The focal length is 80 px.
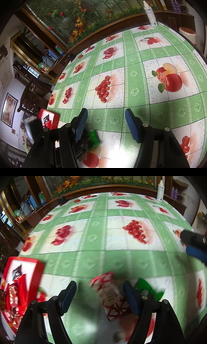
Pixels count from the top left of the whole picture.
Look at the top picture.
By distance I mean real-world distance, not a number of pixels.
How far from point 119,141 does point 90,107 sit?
0.132 metres

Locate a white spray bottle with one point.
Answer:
(150, 14)

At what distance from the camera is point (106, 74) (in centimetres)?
27.6

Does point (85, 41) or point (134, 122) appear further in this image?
point (85, 41)

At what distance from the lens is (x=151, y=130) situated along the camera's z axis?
63 millimetres

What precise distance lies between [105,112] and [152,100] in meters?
0.121

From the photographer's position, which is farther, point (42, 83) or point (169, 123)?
point (42, 83)

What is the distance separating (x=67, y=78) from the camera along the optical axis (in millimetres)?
469

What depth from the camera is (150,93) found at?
0.159 meters

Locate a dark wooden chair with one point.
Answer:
[32,98]

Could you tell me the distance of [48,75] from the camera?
5.882ft

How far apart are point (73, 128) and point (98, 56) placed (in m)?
0.383

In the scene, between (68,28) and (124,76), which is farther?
(68,28)

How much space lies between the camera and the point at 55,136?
0.062 meters

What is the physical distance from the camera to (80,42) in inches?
43.89

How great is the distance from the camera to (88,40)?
1.093 metres

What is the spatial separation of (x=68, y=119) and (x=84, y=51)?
1.700 ft

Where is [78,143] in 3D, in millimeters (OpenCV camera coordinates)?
(-55, 112, 129)

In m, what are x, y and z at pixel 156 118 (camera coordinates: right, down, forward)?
(0.101, 0.059, 0.126)
